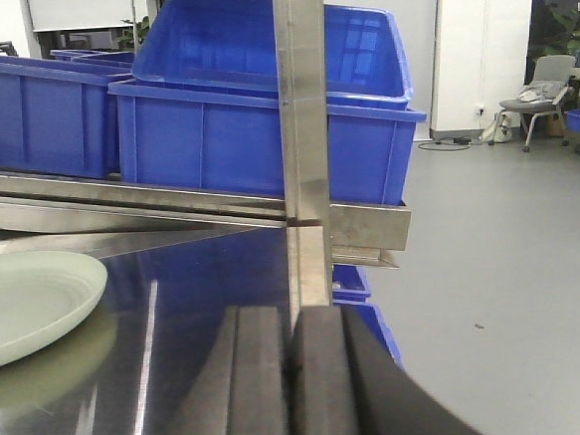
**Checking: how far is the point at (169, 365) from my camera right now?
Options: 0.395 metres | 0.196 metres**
0.395 metres

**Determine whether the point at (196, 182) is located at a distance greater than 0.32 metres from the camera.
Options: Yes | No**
Yes

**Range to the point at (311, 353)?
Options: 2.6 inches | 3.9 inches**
3.9 inches

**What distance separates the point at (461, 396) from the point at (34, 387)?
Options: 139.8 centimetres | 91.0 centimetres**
139.8 centimetres

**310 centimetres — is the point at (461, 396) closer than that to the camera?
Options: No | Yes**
Yes

